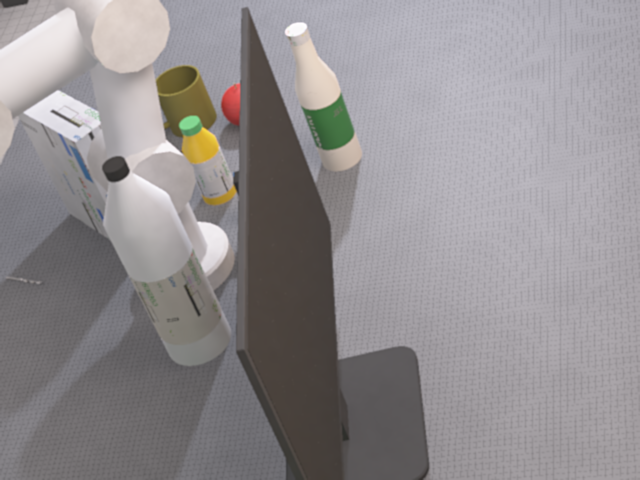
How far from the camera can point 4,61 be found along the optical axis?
187.5cm

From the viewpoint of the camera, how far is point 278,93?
1.841 meters

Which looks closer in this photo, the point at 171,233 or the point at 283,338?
the point at 283,338

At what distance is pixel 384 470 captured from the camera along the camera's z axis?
176.5 centimetres

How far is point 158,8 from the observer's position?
6.113 ft

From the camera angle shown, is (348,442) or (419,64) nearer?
(348,442)

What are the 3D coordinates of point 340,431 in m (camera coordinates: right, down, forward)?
(0.023, 0.214, 1.718)

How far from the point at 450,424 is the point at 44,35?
26.68 inches

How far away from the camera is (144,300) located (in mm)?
1941

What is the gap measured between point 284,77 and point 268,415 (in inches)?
43.34

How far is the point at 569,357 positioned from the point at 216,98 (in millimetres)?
852

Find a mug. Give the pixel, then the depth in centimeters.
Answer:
(184,98), 233.7 centimeters

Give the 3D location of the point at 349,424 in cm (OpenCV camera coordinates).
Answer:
(3.5, 22.0, 183.3)

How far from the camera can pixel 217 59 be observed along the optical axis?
2.525 meters

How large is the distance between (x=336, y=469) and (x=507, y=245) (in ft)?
1.594

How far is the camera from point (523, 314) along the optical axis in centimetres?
189.8

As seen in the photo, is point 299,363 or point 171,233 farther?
point 171,233

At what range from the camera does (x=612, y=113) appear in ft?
6.998
